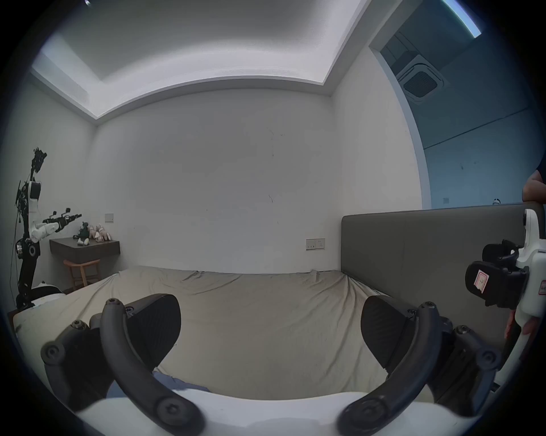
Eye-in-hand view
Operator: How much distance separates the camera from the point at (254,199)?
Robot: approx. 4.5 ft
Operator: How much distance separates the camera from the point at (257,109)?
Robot: approx. 4.5 ft
Operator: How much distance separates the camera from the point at (326,174)?
Robot: approx. 4.7 ft
Operator: How much distance separates the camera from the point at (298,140)?
Robot: approx. 4.6 ft
Operator: How much distance separates the camera from the point at (249,98)?
Robot: approx. 4.5 ft
